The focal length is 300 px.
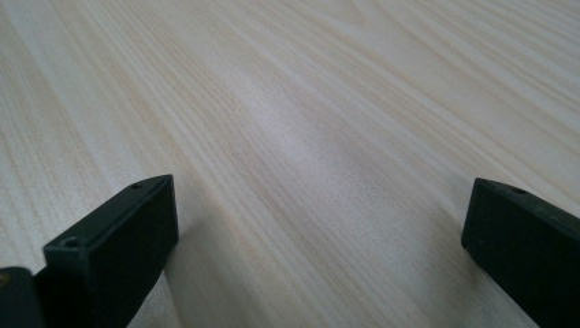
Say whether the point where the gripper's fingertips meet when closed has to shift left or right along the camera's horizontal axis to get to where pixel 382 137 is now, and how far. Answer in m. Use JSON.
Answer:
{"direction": "right", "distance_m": 0.027}

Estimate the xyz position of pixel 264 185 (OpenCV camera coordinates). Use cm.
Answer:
(-0.9, 0.8, 10.6)

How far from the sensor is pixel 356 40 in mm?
139

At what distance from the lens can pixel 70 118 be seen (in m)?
0.120

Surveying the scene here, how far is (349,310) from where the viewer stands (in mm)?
87

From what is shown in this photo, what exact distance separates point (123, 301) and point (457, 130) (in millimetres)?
121

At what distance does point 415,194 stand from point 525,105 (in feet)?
0.215

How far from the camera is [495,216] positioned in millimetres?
73

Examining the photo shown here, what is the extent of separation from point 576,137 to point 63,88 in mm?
209

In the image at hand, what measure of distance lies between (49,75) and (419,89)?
161 mm

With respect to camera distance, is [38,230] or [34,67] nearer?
[38,230]

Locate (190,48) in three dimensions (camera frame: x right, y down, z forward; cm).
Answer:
(-4.6, -5.4, 13.7)

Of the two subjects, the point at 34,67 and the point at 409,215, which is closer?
the point at 409,215

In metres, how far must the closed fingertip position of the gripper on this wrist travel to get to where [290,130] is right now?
0.022

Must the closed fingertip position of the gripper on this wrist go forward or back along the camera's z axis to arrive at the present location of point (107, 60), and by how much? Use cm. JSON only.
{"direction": "forward", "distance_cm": 2.2}

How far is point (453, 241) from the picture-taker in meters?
0.096

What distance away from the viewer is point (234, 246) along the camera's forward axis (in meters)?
0.096

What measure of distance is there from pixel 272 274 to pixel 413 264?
4.4 cm

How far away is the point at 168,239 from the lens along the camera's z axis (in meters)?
0.081

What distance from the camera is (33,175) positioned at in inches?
4.26

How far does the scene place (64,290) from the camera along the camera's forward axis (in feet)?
0.166

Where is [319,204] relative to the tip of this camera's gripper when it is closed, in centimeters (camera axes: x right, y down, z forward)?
(0.1, 0.7, -1.0)

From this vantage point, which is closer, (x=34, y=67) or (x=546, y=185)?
(x=546, y=185)

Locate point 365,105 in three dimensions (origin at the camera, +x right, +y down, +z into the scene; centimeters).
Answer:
(3.1, -2.4, 12.1)

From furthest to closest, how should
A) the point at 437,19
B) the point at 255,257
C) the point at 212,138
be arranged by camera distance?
the point at 437,19 → the point at 212,138 → the point at 255,257

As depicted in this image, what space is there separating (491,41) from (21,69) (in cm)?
21.6

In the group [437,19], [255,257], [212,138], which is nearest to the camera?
[255,257]
